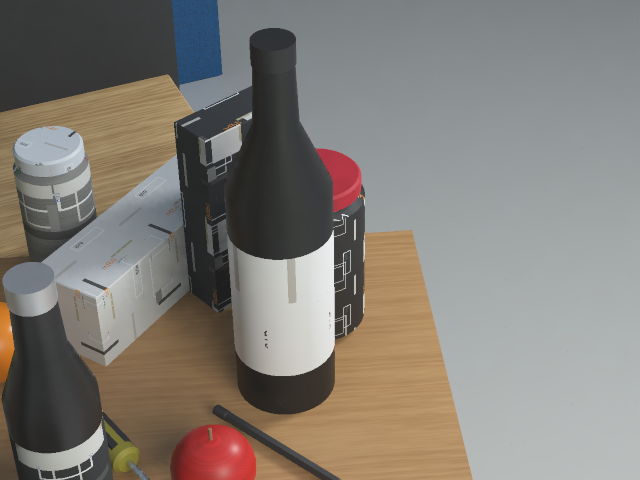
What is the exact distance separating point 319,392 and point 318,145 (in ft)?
5.749

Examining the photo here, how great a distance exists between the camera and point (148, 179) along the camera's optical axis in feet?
3.740

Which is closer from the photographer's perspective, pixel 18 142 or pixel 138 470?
pixel 138 470

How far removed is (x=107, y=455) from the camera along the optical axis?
0.874 meters

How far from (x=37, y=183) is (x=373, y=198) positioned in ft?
5.116

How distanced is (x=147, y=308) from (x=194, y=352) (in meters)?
0.054

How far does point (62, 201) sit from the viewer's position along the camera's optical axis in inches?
42.53

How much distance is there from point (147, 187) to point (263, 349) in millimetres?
222

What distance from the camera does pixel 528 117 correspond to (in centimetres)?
281.3

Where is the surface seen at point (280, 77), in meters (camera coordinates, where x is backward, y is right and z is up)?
(-0.863, -0.025, 0.105)

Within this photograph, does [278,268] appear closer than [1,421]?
Yes

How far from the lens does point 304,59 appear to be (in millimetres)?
3016

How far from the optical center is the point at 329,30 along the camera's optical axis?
10.236 feet

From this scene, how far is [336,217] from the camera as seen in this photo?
3.287 ft

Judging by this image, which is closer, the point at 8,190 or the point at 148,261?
the point at 148,261

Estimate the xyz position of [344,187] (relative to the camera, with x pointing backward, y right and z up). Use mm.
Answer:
(-1001, 18, 39)

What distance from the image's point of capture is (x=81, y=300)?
1.028 meters

